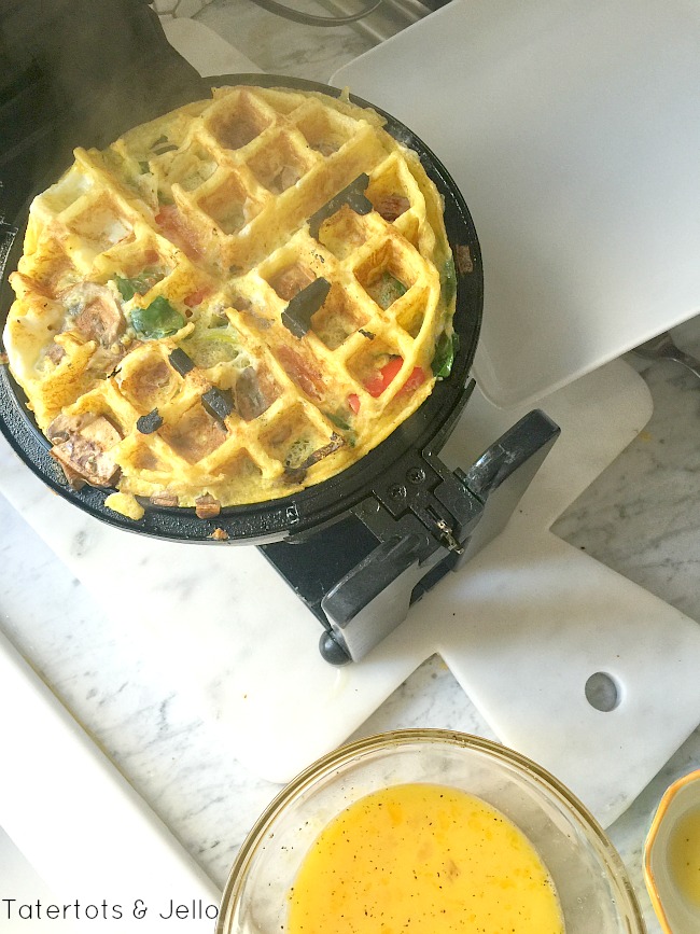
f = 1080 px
Euclidean the charred black bit located at column 341, row 199–pixel column 110, row 611: 22 cm.
the charred black bit located at column 341, row 199 camera range: 43 cm.
true distance pixel column 600, row 599 to pixel column 536, row 75: 25 cm.
pixel column 688, row 491 depth value: 52 cm.
measured depth of pixel column 600, row 599: 49 cm.
estimated depth of pixel column 110, row 611: 50 cm.
